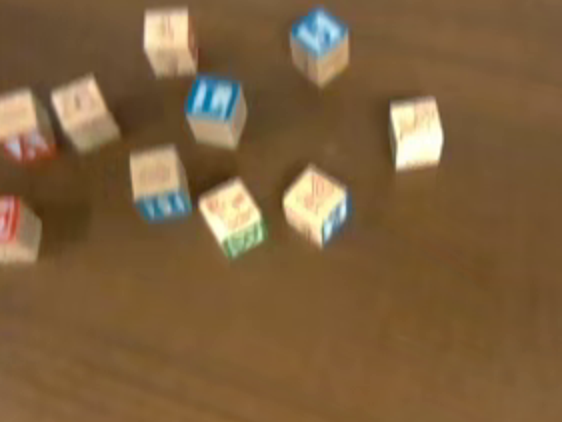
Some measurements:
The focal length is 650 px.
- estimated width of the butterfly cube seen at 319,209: 4.0 centimeters
